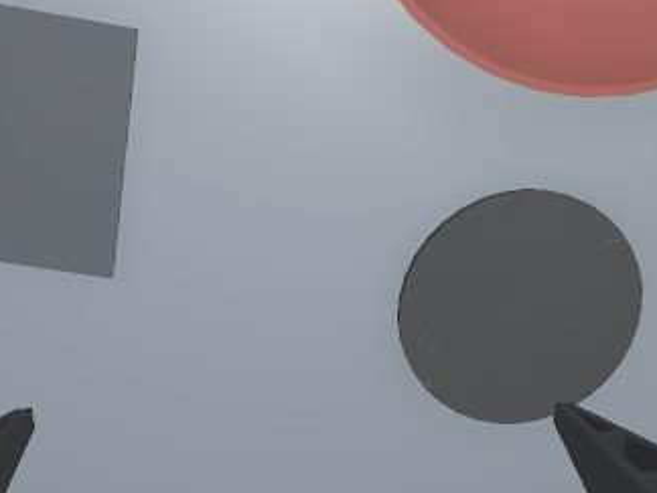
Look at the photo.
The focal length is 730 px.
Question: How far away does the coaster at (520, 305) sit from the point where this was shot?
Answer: 27.3 cm.

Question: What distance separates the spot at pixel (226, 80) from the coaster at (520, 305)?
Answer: 13.3 cm.

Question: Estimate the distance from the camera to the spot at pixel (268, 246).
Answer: 26.3 cm.

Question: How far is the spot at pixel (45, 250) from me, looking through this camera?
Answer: 25.4 cm.

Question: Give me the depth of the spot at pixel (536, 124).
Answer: 26.3 cm.

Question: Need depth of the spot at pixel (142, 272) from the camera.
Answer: 26.1 cm.

